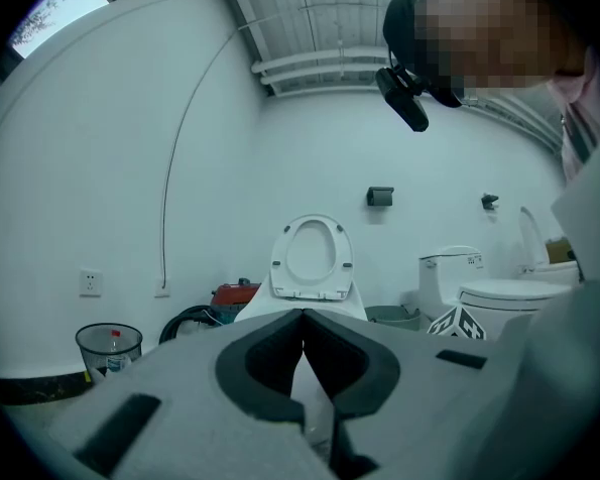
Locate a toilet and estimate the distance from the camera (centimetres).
(311, 265), 69.8 centimeters
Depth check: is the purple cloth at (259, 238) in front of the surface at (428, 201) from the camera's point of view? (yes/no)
I'd need a view that shows the purple cloth, and this one doesn't.
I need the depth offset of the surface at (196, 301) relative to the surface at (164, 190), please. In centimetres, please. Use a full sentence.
The extra depth of the surface at (196, 301) over the surface at (164, 190) is 19.3 centimeters.
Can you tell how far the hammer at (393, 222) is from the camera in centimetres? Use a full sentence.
I don't see the hammer anywhere in the frame.
